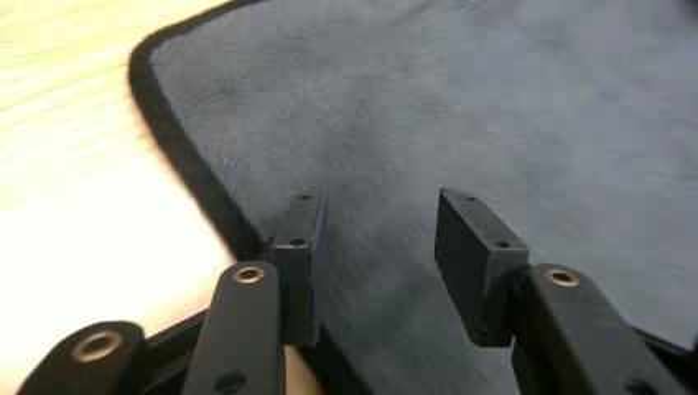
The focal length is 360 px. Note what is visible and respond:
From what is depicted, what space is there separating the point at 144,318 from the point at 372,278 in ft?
0.224

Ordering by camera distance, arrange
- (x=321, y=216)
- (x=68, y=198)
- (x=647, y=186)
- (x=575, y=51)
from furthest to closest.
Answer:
(x=575, y=51)
(x=647, y=186)
(x=68, y=198)
(x=321, y=216)

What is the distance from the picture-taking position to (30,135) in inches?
4.81

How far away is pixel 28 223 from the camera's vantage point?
109 mm

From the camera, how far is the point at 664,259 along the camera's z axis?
14.1 centimetres

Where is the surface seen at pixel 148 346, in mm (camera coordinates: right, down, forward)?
(-34, 25, 60)

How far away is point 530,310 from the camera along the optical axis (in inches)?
2.55

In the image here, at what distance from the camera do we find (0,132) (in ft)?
0.395

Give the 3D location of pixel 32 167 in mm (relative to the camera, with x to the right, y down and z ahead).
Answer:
(-105, -10, 117)

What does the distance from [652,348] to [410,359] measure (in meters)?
0.052

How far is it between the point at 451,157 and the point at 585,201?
0.063 meters

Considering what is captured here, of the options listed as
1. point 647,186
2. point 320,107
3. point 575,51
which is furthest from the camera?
point 575,51

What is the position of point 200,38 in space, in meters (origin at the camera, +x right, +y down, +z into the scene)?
(-0.065, -0.069, 0.154)

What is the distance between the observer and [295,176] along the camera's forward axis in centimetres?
12.3

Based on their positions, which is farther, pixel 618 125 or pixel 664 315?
pixel 618 125

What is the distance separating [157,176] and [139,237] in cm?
2.3

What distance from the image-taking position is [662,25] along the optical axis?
0.234m

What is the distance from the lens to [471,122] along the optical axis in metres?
0.163

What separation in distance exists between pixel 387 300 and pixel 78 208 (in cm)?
10.2

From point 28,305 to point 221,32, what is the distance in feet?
0.412

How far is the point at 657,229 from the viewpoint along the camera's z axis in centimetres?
15.3

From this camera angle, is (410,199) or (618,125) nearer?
(410,199)

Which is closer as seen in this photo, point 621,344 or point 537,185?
point 621,344
